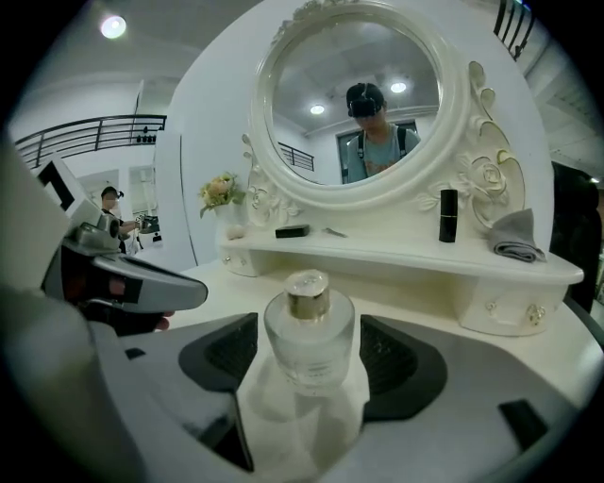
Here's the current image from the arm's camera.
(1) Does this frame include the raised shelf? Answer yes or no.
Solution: Yes
